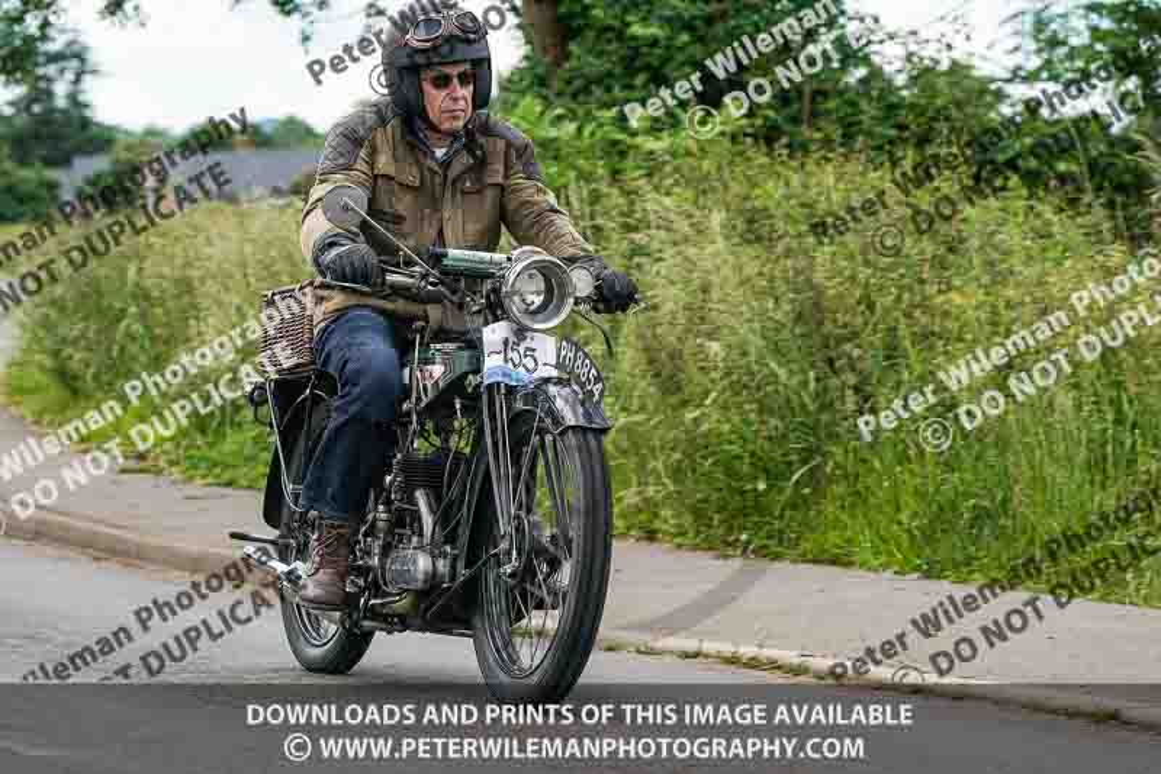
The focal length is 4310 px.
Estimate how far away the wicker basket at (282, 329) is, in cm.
1589.8
